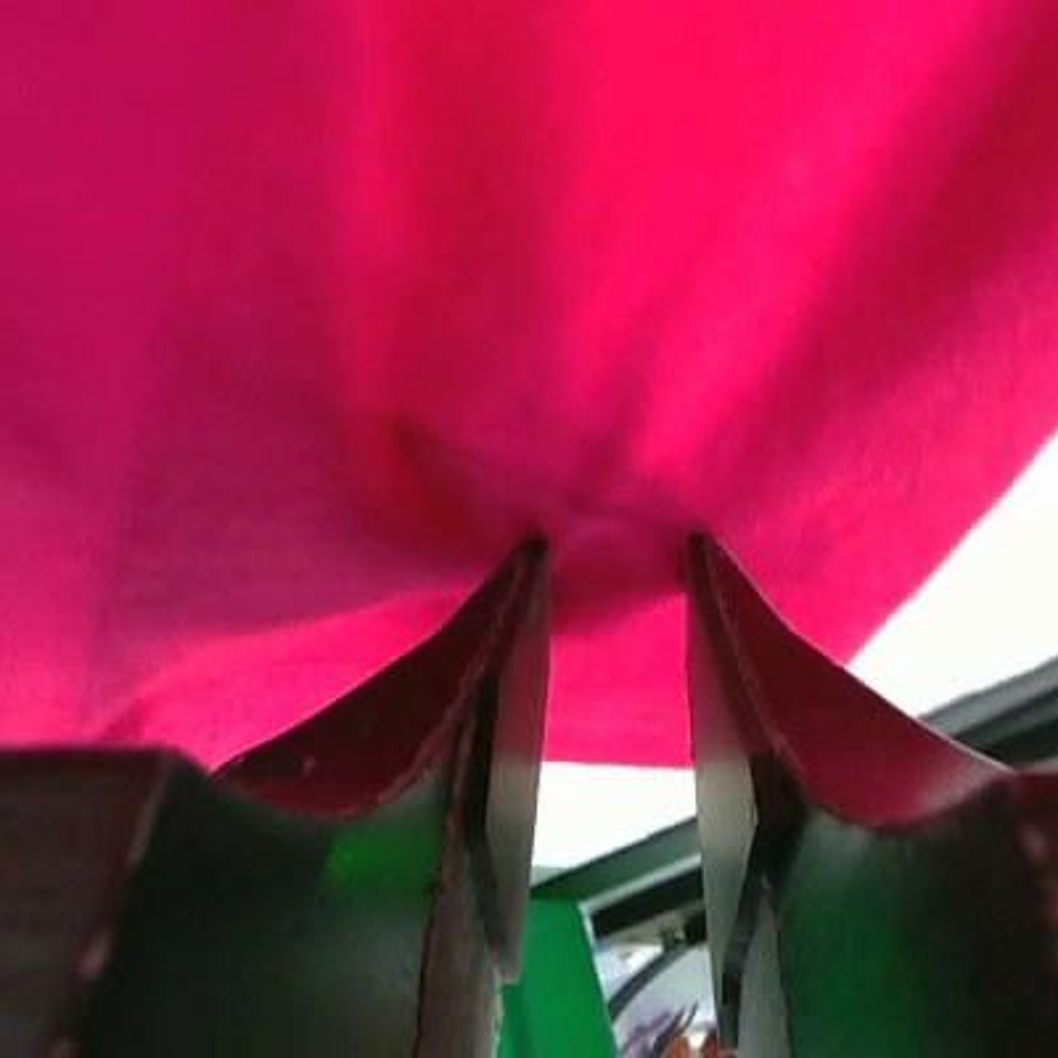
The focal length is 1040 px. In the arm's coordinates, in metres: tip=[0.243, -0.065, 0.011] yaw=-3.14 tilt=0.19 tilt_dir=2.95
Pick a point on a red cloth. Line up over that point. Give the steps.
Red cloth: pixel (308, 197)
Where the gripper would land: (614, 556)
Offset right in the picture ≈ -0.028 m
Offset up in the picture ≈ 0.062 m
Picture right, in the arm's axes = (cos(yaw), sin(yaw)) = (cos(-3.14), sin(-3.14)) = (-1.000, -0.002)
Picture up, in the arm's axes = (-sin(yaw), cos(yaw)) = (0.002, -1.000)
Move = offset right * picture right + offset up * picture up = -0.028 * (-1.000, -0.002) + 0.062 * (0.002, -1.000) = (0.028, -0.062) m
Target = tip + move = (0.243, -0.065) + (0.028, -0.062) = (0.271, -0.127) m
Length of the move = sqrt(0.028^2 + (-0.062)^2) = 0.068 m
Lined up to begin with (within 0.02 m)? 0.068 >= 0.02, so no
